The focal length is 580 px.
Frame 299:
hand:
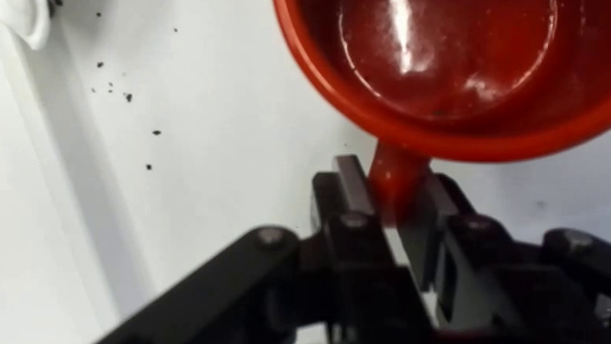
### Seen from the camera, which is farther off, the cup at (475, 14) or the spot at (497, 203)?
the spot at (497, 203)

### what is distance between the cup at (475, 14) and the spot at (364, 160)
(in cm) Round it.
12 centimeters

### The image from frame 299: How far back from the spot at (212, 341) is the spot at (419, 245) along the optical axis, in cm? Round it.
5 centimeters

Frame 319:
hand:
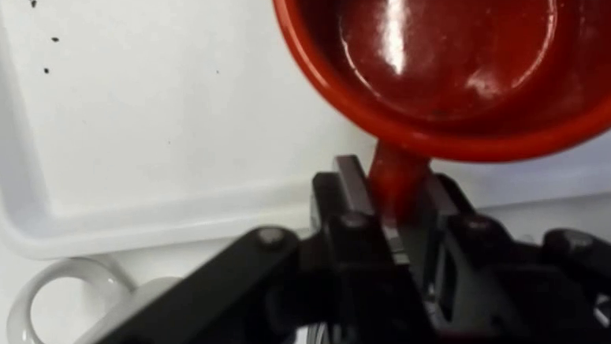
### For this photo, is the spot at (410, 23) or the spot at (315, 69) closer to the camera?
the spot at (315, 69)

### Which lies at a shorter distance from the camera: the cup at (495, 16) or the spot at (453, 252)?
the spot at (453, 252)

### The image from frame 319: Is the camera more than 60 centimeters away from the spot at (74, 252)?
no

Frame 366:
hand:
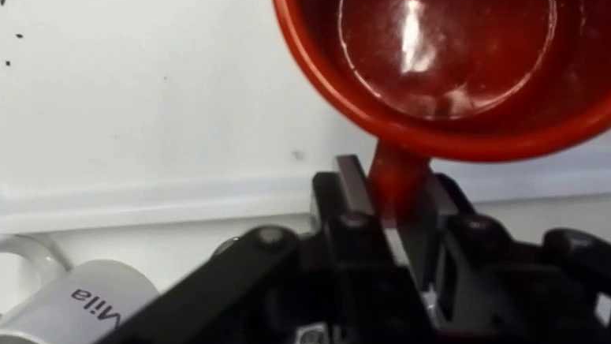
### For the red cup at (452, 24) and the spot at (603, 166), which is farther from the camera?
the spot at (603, 166)

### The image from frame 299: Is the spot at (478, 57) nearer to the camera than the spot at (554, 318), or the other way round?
the spot at (554, 318)

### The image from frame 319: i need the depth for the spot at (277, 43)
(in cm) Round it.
28 centimeters

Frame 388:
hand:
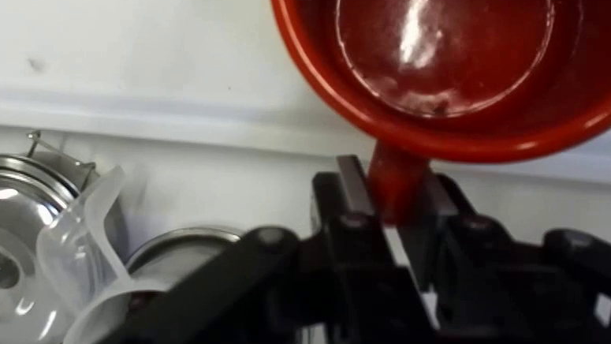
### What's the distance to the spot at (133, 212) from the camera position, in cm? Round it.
30 centimeters

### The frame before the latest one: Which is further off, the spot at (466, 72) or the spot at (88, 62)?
the spot at (88, 62)

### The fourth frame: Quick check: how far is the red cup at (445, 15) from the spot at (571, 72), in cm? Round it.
4 centimeters

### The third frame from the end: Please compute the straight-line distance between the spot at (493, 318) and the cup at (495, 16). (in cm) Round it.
10 centimeters

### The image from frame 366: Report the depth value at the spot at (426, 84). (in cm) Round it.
18 centimeters

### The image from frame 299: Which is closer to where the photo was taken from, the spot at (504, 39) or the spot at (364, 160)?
the spot at (504, 39)

